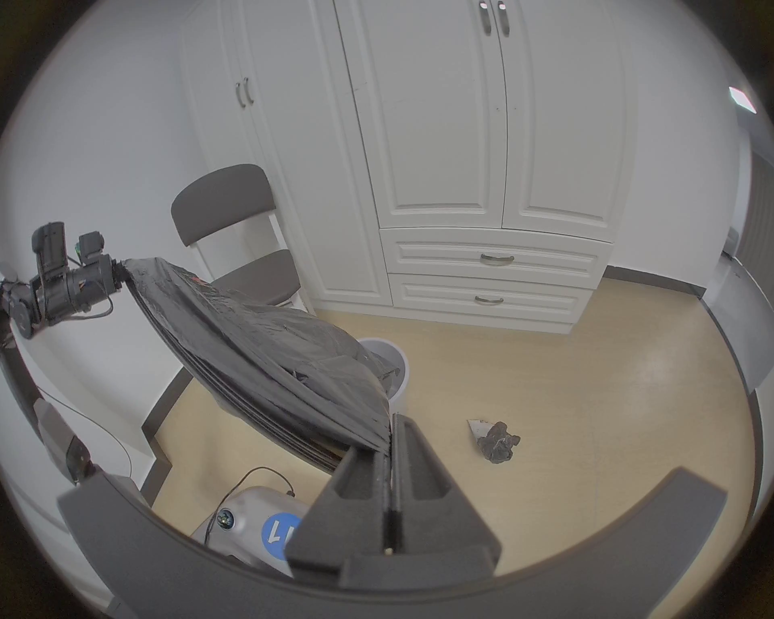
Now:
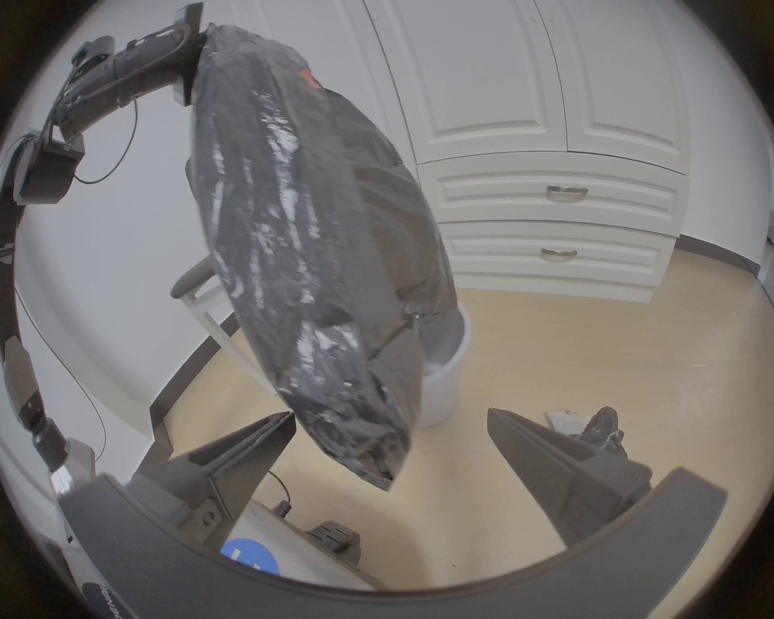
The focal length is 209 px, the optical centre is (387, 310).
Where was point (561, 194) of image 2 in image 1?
[492, 260]
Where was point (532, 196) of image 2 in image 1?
[469, 260]
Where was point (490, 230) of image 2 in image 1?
[435, 281]
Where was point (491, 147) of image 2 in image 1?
[439, 222]
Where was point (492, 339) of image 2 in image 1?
[433, 364]
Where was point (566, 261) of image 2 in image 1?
[496, 305]
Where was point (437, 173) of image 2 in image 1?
[396, 237]
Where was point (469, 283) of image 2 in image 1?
[418, 316]
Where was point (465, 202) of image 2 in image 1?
[416, 260]
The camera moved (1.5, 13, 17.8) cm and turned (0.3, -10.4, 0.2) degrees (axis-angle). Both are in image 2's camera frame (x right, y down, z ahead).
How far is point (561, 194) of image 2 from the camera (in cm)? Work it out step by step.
Match in image 1: (492, 260)
Lens distortion: too large to triangulate
Depth by eye: about 39.2 cm
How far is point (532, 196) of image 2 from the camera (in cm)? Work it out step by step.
Match in image 1: (469, 260)
Lens distortion: too large to triangulate
Depth by eye: about 43.6 cm
